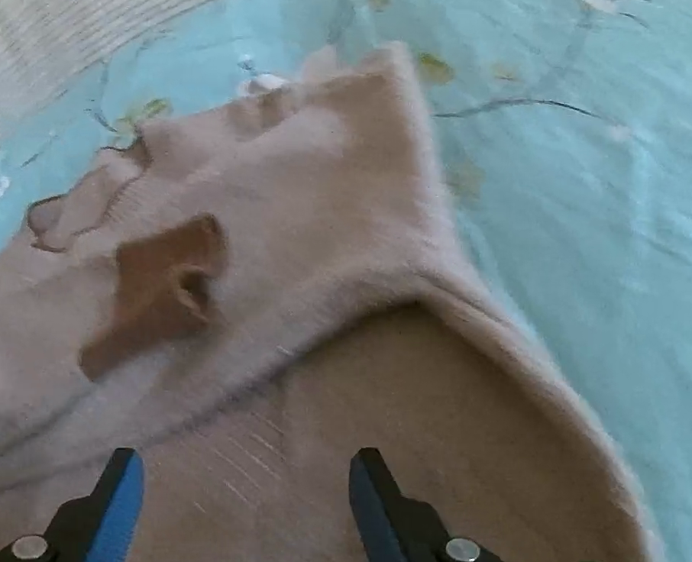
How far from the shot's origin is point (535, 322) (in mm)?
158

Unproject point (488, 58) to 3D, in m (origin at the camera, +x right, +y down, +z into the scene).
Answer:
(0.087, -0.128, 0.243)

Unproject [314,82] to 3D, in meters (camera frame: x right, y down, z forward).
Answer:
(-0.016, -0.137, 0.304)

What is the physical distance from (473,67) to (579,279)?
0.147m

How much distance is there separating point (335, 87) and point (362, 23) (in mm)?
83

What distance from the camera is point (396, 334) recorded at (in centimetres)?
17.0

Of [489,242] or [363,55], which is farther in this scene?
[363,55]

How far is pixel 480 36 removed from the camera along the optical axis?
0.836 feet

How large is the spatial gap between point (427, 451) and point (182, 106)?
318 mm

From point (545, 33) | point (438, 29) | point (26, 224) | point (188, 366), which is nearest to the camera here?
point (188, 366)

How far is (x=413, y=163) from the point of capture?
19.8cm

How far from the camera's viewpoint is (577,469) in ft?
0.375

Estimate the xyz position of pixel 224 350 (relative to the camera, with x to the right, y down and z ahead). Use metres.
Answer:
(-0.052, 0.030, 0.196)

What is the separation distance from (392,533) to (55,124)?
0.526 metres

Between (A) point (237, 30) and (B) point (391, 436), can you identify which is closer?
(B) point (391, 436)

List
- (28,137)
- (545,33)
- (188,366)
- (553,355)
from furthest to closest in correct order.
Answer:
(28,137)
(545,33)
(188,366)
(553,355)

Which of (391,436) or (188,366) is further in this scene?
(188,366)

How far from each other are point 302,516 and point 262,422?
43 mm

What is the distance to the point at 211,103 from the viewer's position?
0.338m

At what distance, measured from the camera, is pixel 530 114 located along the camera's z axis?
0.210 meters

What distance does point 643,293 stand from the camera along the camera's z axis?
14.5 cm

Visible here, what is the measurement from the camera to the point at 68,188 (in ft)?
1.165

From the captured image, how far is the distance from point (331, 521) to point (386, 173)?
144mm
